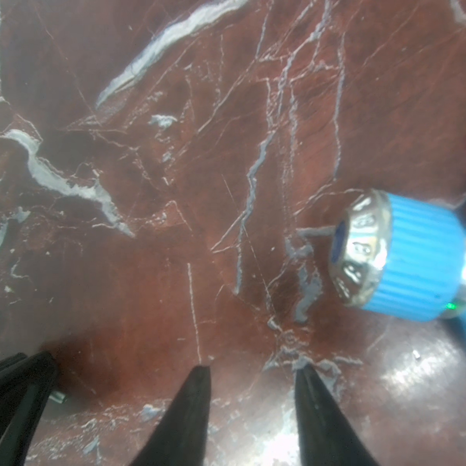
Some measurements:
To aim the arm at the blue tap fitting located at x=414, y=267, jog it 5cm right and 5cm up.
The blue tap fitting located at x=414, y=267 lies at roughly 7cm from the camera.
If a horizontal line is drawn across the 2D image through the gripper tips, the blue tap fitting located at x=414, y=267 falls above it.
